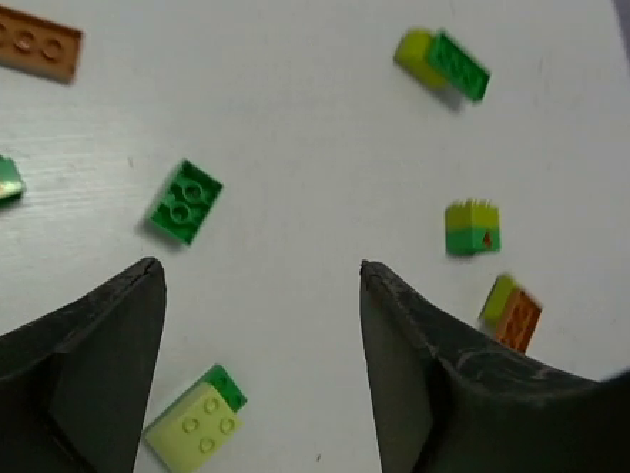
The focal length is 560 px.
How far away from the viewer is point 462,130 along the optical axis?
518 mm

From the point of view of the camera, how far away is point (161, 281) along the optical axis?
0.484ft

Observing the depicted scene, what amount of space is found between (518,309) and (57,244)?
364mm

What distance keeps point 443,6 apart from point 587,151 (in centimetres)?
23.1

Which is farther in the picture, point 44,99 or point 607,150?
point 607,150

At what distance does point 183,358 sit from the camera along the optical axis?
0.362 m

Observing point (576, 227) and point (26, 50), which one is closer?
point (26, 50)

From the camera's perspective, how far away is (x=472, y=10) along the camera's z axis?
0.545 meters

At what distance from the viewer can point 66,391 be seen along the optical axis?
8.3 centimetres

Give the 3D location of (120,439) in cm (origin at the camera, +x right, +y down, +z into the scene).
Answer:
(-3.9, 4.0, 11.1)

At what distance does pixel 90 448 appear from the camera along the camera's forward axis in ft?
0.307

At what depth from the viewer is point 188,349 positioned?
36.5 centimetres

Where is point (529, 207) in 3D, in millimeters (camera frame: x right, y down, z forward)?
(207, -29, 552)

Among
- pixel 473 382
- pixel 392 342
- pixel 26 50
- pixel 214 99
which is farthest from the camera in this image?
pixel 214 99

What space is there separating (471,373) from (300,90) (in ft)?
1.244

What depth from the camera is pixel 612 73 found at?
0.658 meters

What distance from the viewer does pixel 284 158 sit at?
41.7cm

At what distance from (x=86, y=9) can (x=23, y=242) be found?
158 millimetres

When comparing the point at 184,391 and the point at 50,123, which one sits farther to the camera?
the point at 184,391

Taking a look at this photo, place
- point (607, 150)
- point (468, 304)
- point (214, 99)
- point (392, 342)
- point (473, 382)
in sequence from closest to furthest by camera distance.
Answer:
point (473, 382) < point (392, 342) < point (214, 99) < point (468, 304) < point (607, 150)

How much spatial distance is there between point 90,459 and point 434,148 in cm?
44.3

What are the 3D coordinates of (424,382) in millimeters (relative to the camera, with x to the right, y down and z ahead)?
(15, 21, 82)

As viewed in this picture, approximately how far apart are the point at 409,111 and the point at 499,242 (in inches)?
5.31
